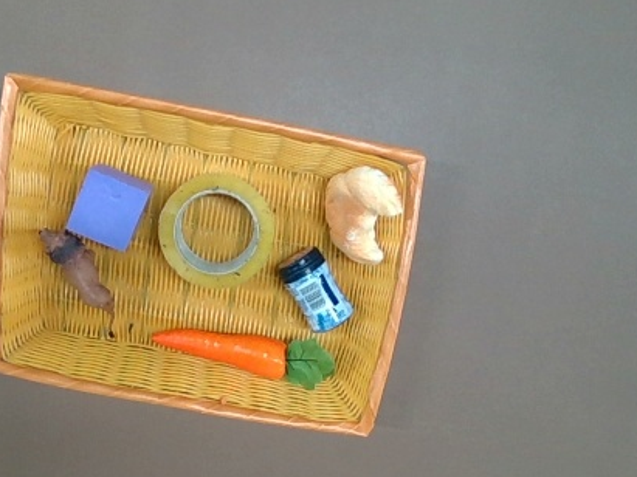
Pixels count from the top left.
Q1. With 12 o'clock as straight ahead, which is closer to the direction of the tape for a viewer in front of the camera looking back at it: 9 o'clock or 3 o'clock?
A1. 3 o'clock

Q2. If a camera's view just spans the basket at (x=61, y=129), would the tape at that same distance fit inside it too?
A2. yes

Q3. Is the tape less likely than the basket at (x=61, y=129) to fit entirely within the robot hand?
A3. no

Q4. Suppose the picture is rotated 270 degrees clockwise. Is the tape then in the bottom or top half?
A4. bottom

